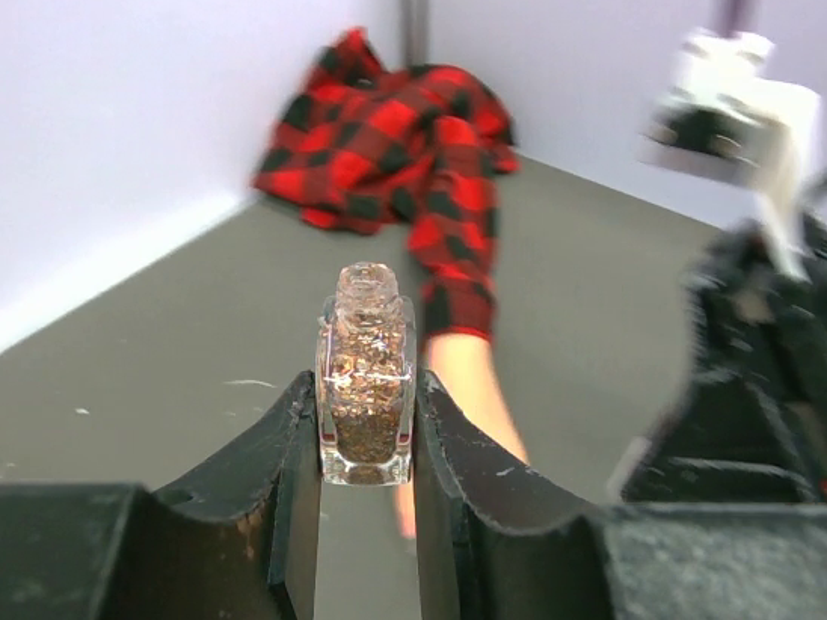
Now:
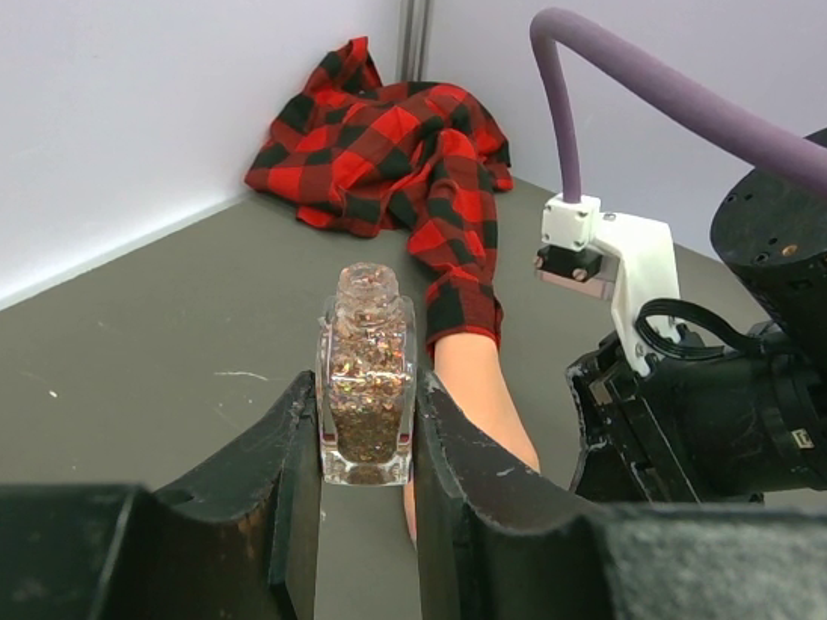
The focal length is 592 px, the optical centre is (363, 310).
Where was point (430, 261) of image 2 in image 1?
[425, 260]
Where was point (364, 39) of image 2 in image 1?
[361, 29]
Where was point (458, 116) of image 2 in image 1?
[456, 102]
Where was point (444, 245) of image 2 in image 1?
[440, 241]
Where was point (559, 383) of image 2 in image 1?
[555, 375]
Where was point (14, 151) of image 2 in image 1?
[29, 187]
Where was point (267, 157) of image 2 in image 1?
[272, 160]
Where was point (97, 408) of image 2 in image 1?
[121, 422]
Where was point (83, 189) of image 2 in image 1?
[98, 212]
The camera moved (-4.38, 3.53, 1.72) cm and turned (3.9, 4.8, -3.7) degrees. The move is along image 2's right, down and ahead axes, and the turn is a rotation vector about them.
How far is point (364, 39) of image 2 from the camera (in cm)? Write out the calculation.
In image 1: (361, 29)
Lens distortion: small
With the camera's turn undone = (361, 29) rotated by (-3.9, -4.8, 3.7) degrees = (328, 75)
Disparity in x = 328 − 364 = -36 px
Pixels from centre = 328 − 363 = -35 px
Depth = (focal length × move right − pixels from centre × move ahead) / disparity = (592 × (-4.38) − (-35) × 1.72) / (-36) = (-2592.96 − (-60.2)) / (-36) = -2532.76 / (-36) = 70.4 cm
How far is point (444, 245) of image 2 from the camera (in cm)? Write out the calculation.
In image 1: (440, 241)
Lens distortion: small
With the camera's turn undone = (440, 241) rotated by (-3.9, -4.8, 3.7) degrees = (393, 285)
Disparity in x = 393 − 444 = -51 px
Pixels from centre = 393 − 363 = 30 px
Depth = (focal length × move right − pixels from centre × move ahead) / disparity = (592 × (-4.38) − 30 × 1.72) / (-51) = (-2592.96 − 51.6) / (-51) = -2644.56 / (-51) = 51.9 cm
